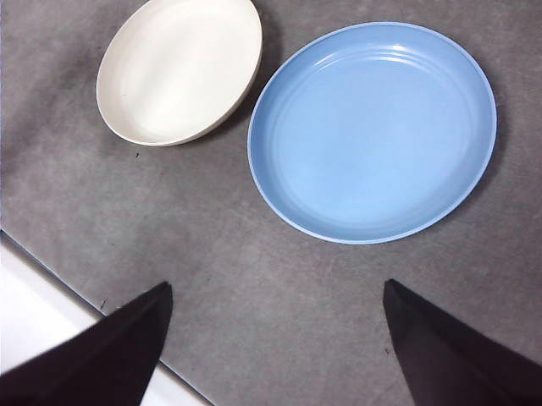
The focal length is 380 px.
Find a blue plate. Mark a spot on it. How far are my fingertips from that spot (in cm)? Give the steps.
Where the fingertips would meet: at (280, 293), depth: about 12.3 cm
Blue plate: at (373, 130), depth: about 33.4 cm
Ahead = object depth - fingertip depth = 33.4 - 12.3 = 21.1 cm
Right of the fingertips: about 8.2 cm
Down from the fingertips: about -9.2 cm
Straight-line distance = sqrt(ahead^2 + right^2 + down^2) = sqrt(21.1^2 + 8.2^2 + (-9.2)^2) = 24.4 cm
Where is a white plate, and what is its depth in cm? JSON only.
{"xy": [179, 68], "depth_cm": 42.3}
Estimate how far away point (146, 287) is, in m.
0.36
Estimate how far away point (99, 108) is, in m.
0.42
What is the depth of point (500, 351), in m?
0.08
